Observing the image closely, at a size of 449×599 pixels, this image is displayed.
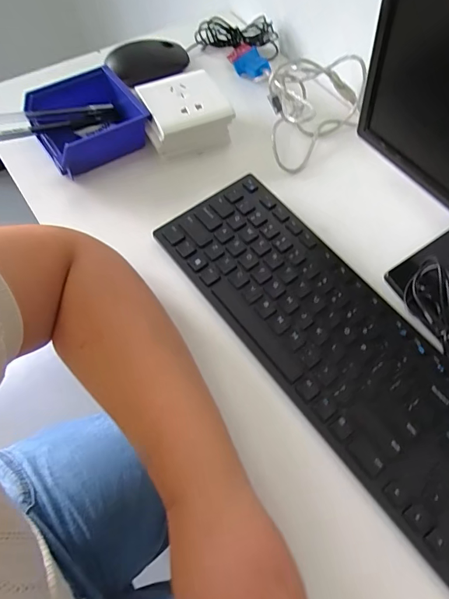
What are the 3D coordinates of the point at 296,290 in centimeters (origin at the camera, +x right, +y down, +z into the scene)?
(6.6, -0.8, 37.1)

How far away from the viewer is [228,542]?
0.244 meters

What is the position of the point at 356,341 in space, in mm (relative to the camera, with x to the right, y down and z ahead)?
(112, 36, 347)

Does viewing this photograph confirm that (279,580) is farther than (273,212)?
No

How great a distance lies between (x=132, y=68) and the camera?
22.61 inches

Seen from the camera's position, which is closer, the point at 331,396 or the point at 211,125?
the point at 331,396

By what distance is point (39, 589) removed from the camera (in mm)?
294

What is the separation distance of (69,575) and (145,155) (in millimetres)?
452

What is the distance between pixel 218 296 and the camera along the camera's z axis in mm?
373

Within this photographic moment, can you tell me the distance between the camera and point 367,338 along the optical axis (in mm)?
347

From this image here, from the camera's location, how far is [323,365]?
1.111 ft

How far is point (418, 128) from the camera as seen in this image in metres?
0.522

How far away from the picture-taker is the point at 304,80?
0.489 meters

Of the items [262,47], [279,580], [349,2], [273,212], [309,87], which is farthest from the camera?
[349,2]

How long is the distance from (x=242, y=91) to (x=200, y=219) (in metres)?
0.255

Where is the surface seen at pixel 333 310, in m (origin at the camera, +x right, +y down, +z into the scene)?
(0.096, 0.010, 0.361)

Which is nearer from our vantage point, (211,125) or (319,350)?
(319,350)

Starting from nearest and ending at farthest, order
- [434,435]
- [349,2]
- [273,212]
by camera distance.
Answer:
1. [434,435]
2. [273,212]
3. [349,2]

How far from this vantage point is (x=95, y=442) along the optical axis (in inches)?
19.83

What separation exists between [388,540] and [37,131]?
497mm

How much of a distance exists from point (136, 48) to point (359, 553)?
0.608 m

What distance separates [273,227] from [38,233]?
0.212 metres

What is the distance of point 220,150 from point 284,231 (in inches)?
5.81
